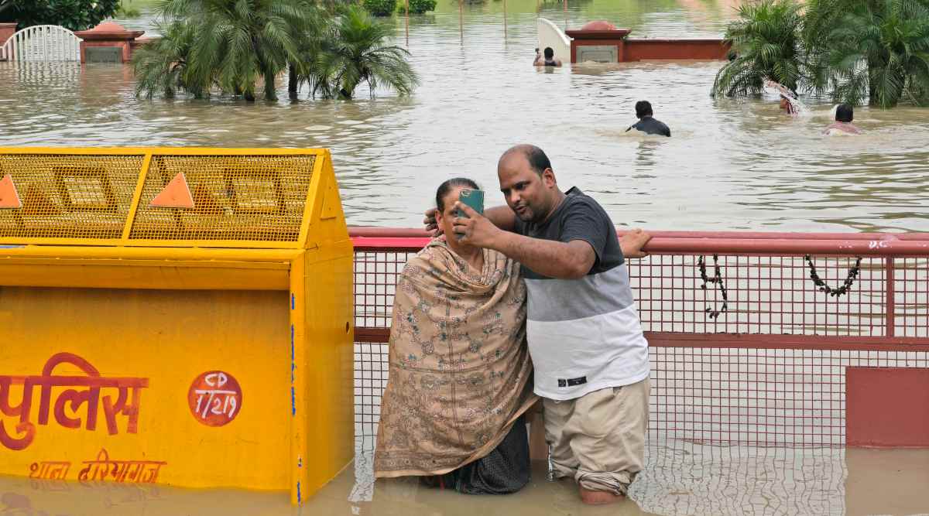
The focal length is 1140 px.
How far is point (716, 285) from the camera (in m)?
4.816
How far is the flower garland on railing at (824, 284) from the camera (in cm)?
471.9
